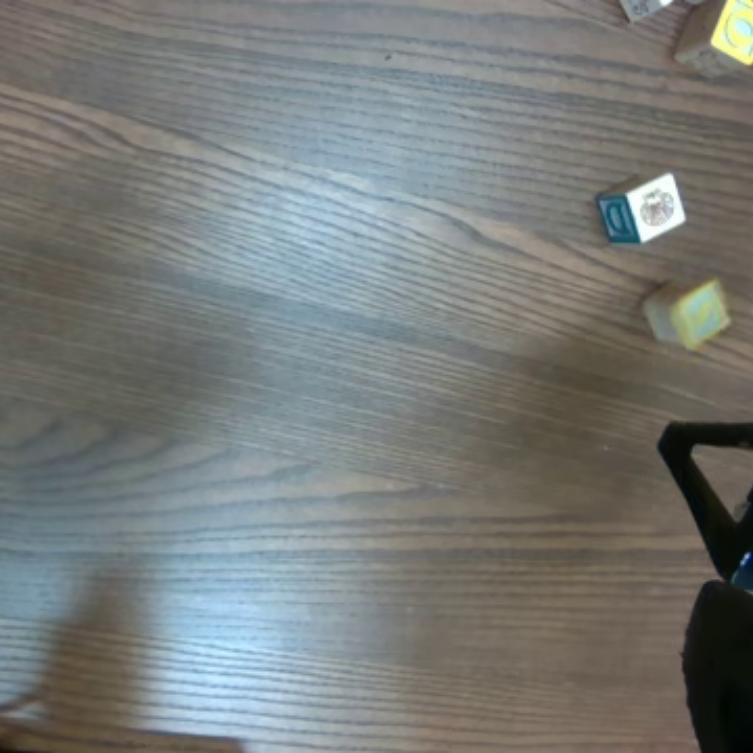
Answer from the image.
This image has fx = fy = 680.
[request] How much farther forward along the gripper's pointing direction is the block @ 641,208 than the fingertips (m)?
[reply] 0.308
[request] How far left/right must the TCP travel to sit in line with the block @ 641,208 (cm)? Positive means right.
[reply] 17.7
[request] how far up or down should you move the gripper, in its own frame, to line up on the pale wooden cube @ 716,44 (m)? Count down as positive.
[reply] -0.074
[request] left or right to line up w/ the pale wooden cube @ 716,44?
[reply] right
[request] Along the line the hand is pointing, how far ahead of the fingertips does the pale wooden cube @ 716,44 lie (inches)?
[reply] 13.3
